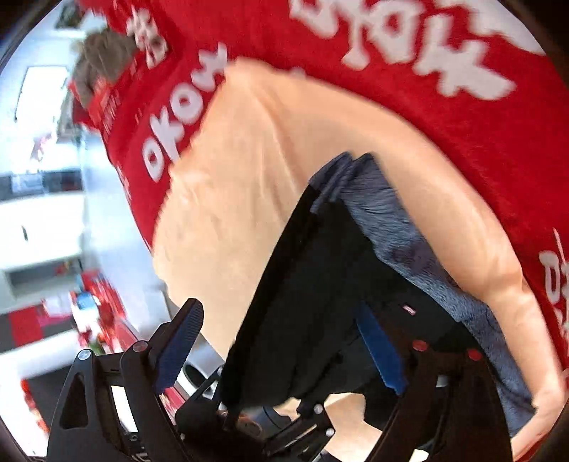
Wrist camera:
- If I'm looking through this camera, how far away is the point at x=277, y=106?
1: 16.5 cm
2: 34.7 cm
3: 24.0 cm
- 3
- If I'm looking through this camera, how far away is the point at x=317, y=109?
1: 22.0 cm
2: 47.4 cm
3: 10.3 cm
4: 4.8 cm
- 1
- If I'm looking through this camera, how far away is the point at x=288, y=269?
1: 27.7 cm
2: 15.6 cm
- 2
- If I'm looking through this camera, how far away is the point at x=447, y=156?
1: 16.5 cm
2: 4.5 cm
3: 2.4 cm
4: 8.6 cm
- 1
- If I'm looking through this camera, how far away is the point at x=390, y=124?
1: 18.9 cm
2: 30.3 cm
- 1
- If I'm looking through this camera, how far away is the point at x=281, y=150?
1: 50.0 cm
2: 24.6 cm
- 2
